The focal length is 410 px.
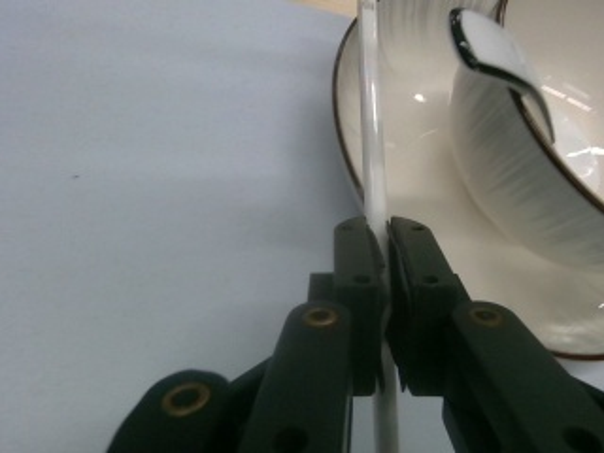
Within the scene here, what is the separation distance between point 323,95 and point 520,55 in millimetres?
100

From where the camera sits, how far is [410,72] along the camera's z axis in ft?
0.63

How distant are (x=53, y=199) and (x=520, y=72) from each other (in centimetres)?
14.4

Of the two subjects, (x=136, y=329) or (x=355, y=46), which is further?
(x=355, y=46)

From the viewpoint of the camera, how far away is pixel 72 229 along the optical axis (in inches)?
5.44

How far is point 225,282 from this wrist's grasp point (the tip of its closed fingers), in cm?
5.7

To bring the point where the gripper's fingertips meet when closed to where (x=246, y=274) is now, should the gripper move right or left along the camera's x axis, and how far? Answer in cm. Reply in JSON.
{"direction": "left", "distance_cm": 3.9}

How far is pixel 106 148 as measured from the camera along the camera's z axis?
152 mm

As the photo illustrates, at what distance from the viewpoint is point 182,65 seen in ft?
0.57

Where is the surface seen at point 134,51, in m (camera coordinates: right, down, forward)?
(-0.066, -0.070, 0.170)

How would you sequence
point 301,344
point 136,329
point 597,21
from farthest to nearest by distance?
point 597,21 > point 136,329 > point 301,344

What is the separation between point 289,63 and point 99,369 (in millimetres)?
143

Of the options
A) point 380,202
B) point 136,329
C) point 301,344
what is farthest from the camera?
point 136,329

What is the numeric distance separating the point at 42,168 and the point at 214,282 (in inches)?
2.66

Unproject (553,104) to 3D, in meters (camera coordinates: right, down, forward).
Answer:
(0.110, -0.053, 0.169)

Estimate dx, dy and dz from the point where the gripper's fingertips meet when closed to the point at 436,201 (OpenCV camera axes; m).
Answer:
(0.038, -0.018, 0.060)

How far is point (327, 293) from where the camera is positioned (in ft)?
0.27

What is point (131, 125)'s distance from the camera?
15.7 cm

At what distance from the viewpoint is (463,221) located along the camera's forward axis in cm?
17.1

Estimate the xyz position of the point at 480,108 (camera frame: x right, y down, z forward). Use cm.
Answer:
(5.6, -3.7, 12.2)

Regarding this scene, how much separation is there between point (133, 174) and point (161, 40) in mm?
64

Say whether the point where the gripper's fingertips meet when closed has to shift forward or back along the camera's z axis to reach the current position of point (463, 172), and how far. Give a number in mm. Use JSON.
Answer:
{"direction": "forward", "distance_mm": 31}

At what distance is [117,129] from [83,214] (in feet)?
0.11

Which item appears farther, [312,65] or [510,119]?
[312,65]

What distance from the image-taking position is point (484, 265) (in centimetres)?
16.4

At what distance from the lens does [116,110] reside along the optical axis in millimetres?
158

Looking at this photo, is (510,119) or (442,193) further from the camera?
(442,193)
